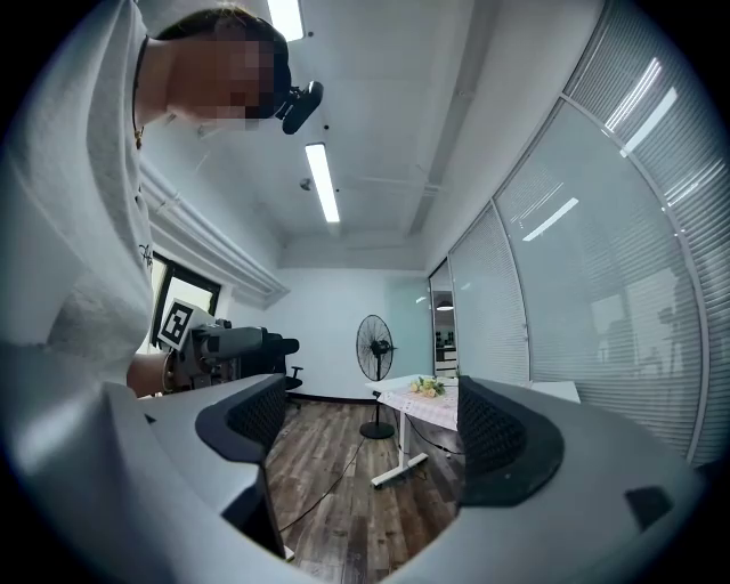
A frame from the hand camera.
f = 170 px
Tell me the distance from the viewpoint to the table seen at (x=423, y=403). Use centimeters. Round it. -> Approx. 75cm
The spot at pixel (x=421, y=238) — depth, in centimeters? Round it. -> Approx. 354cm
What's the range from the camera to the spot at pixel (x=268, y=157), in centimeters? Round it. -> Approx. 181cm
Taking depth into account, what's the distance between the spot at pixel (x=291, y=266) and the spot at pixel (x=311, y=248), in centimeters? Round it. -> Approx. 58cm
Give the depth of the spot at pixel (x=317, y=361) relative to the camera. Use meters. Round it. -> Approx. 2.83m
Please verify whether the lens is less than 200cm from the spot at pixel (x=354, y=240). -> No
